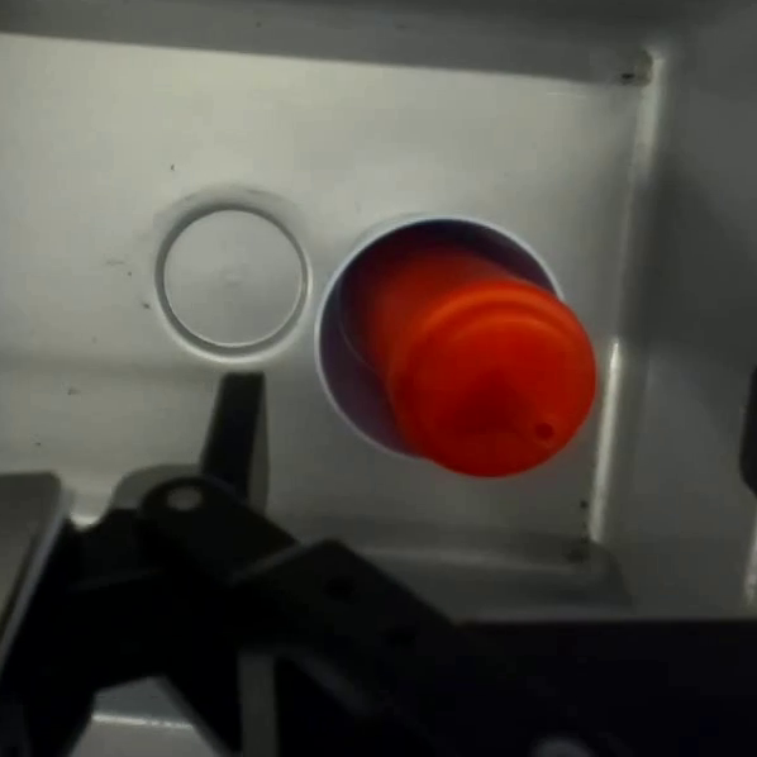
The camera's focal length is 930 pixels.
Q: Let's figure out how wide the red squeeze bottle is.
A: 1.8 cm
B: 1.0 cm
C: 3.3 cm
D: 5.8 cm
A: C: 3.3 cm
